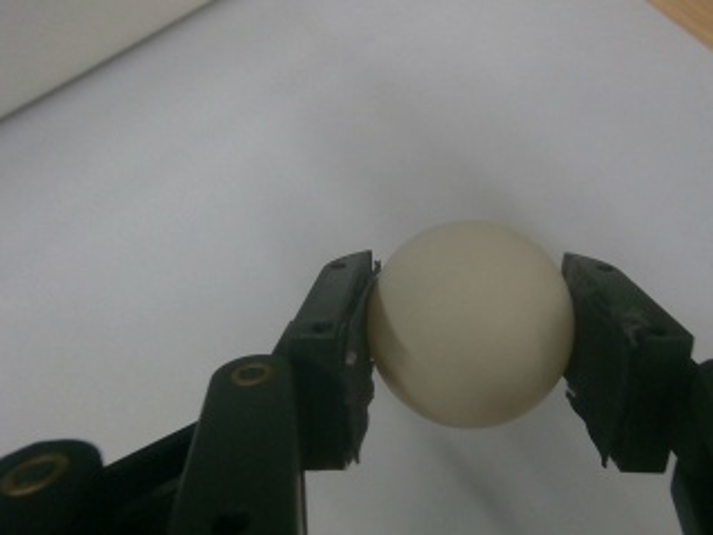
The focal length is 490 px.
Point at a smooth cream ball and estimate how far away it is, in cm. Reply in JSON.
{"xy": [469, 315], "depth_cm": 8.5}
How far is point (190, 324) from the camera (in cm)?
17.7
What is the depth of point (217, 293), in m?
0.182
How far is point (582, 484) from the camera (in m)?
0.167
